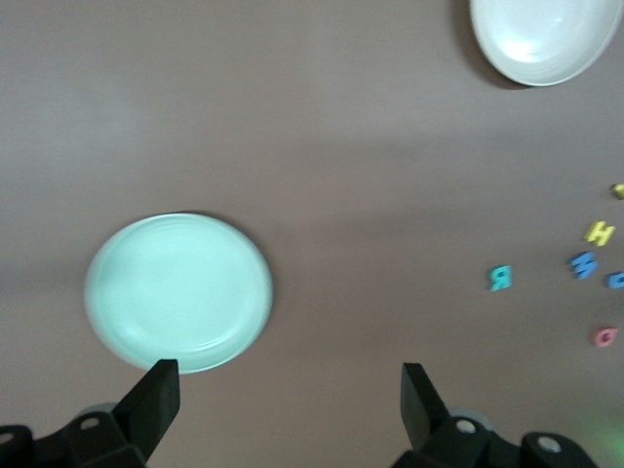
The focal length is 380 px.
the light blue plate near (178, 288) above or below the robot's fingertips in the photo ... above
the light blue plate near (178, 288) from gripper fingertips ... 33.1 cm
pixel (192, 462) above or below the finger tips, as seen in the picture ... below
